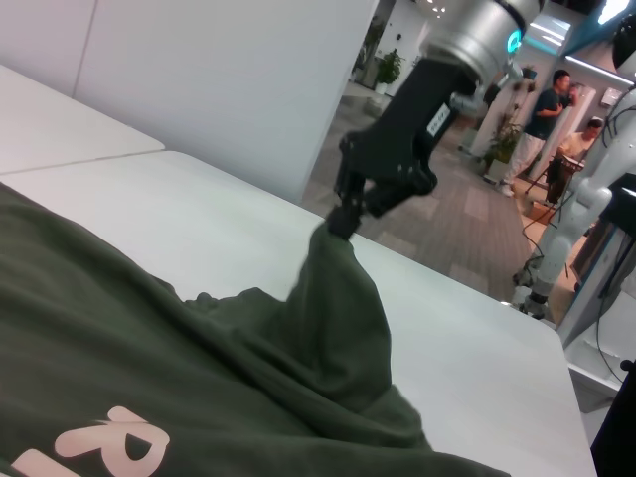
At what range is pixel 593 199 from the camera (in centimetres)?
187.9

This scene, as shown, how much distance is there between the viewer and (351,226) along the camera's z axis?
43.5cm

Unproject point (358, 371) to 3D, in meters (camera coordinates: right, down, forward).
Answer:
(0.032, 0.088, 0.412)

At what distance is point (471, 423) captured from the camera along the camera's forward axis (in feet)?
1.582

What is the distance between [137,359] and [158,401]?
0.038m

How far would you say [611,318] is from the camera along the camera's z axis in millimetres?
1967

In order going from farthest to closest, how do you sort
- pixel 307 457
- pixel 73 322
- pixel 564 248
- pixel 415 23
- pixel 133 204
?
pixel 415 23 > pixel 564 248 > pixel 133 204 > pixel 73 322 > pixel 307 457

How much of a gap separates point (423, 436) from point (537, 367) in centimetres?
27.4

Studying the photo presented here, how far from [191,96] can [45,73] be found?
0.245m

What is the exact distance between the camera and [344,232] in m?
0.434

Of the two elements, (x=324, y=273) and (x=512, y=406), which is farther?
(x=512, y=406)

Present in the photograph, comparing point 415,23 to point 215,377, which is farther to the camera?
point 415,23

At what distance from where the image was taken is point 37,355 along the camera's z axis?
14.19 inches

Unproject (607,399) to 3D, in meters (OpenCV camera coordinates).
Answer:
(0.957, 0.510, 1.978)

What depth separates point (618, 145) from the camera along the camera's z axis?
187.2cm

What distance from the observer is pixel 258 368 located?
0.403 metres

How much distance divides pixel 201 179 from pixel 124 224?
23.2cm

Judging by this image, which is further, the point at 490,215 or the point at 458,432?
the point at 490,215

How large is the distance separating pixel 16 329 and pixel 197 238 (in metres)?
0.258

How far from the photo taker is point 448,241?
3.937 meters

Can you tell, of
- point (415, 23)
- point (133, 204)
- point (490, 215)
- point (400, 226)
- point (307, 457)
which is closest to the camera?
point (307, 457)

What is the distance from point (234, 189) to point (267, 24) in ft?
0.779

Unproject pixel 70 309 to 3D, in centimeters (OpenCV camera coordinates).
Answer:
(-15.9, 4.4, 40.2)
